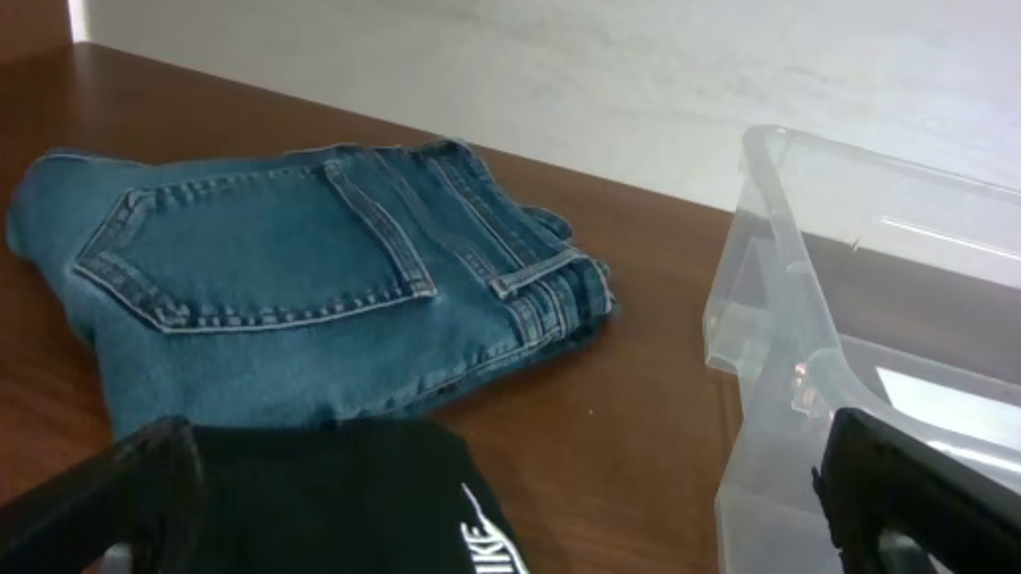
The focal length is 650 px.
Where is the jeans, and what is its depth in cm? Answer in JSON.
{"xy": [307, 287], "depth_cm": 31.1}
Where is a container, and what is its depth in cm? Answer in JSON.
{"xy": [932, 297], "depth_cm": 44.6}
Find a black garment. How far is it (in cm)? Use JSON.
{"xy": [361, 495], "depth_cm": 24.6}
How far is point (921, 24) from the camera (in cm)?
52.3
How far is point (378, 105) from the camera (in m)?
0.65
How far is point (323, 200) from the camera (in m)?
0.38
